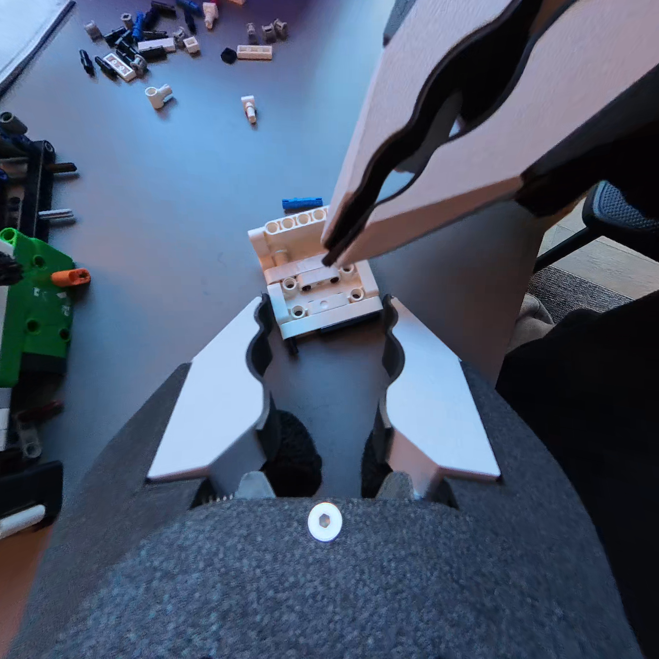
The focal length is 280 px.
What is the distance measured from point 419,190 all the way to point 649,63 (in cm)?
5.4

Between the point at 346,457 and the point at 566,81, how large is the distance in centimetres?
15.0

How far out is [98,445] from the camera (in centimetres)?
13.3

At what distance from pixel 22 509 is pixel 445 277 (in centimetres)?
22.2

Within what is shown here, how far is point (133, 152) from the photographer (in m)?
0.174

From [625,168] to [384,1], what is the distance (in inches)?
8.31

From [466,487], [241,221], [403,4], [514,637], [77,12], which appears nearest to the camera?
[514,637]

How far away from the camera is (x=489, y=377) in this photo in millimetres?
144

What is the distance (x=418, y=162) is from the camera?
126 mm

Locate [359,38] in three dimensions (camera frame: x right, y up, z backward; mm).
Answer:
(22, 212, -201)

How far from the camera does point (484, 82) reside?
0.094 m

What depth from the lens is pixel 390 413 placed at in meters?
0.075

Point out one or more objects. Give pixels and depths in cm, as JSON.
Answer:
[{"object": "white sub-assembly", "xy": [313, 285], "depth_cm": 15.0}, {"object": "grey table", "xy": [171, 185], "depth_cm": 16.9}]

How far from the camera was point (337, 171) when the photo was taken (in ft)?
0.570

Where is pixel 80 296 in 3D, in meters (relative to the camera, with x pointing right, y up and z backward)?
(-0.136, 0.018, -0.151)

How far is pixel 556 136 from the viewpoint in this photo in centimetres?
7.3

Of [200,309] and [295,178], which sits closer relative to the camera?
[200,309]
